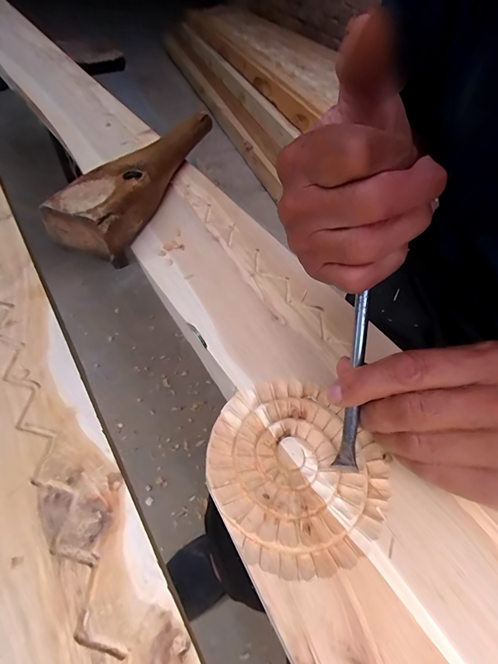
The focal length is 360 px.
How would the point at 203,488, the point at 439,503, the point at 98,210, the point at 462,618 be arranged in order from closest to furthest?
the point at 462,618 < the point at 439,503 < the point at 98,210 < the point at 203,488

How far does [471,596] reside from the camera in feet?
0.649

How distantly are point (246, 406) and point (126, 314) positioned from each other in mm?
896

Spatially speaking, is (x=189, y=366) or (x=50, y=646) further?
(x=189, y=366)

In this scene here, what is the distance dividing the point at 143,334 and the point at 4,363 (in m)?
0.769

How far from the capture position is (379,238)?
173mm

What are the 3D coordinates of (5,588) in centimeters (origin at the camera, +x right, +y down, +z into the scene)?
(-12.5, 13.2, 18.4)

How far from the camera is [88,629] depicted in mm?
175

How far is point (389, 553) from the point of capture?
0.206 m

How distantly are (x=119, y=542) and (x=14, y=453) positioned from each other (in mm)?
93

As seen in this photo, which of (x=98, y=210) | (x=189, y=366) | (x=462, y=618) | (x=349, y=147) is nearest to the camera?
(x=349, y=147)

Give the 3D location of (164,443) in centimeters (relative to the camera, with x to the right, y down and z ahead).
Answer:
(-19.9, 26.1, 83.7)

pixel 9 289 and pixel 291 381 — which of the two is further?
pixel 9 289

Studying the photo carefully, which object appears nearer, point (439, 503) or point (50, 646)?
point (50, 646)

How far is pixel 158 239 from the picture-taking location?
13.99 inches

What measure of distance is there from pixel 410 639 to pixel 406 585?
0.91 inches

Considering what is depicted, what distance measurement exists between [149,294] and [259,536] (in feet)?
3.221

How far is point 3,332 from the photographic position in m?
0.284

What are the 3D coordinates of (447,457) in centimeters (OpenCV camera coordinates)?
(10.1, 6.4, 18.2)

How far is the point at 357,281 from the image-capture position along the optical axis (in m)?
0.191

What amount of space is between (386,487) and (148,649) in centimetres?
15.7

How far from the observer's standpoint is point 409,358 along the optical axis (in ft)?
0.612

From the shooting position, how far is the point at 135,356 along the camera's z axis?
97.7cm
